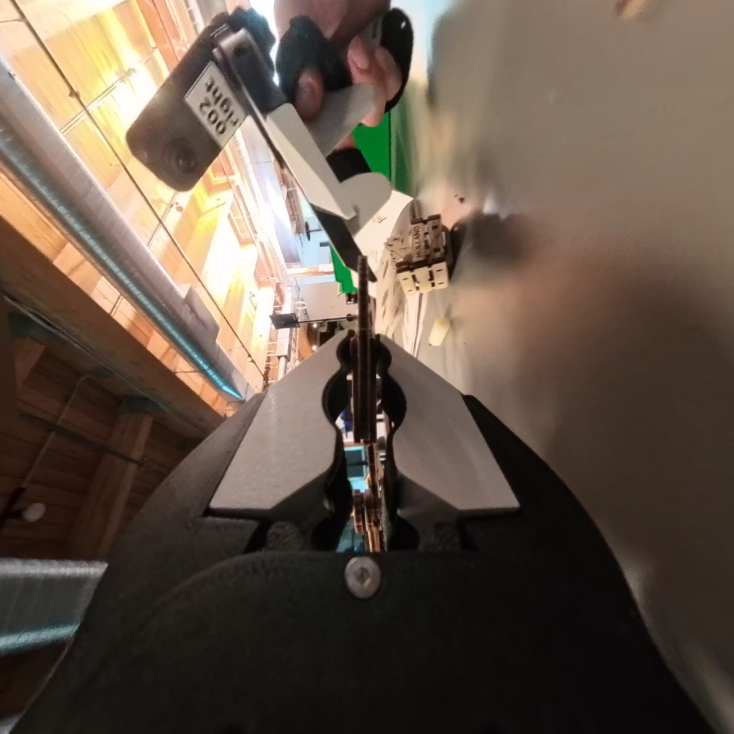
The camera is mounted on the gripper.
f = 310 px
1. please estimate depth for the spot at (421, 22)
~19.6 cm
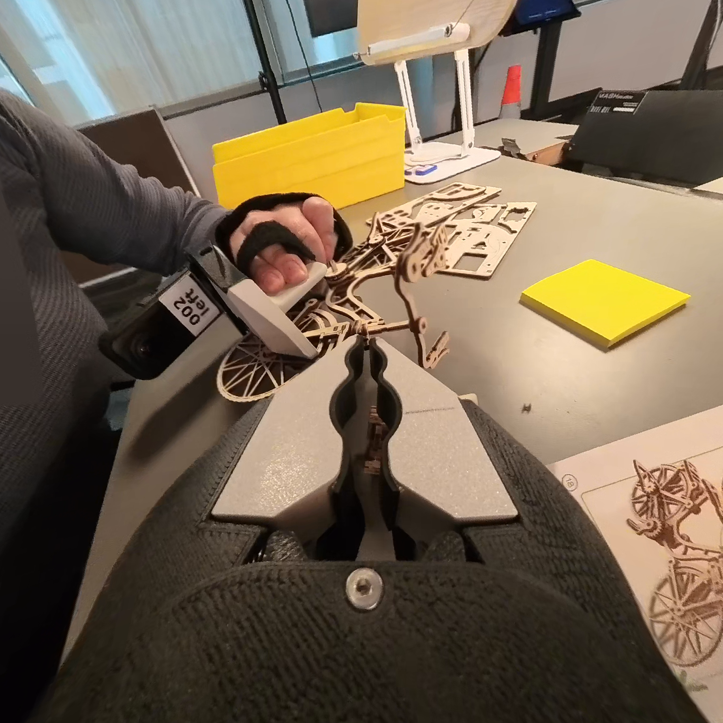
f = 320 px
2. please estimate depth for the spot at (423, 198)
~46.8 cm
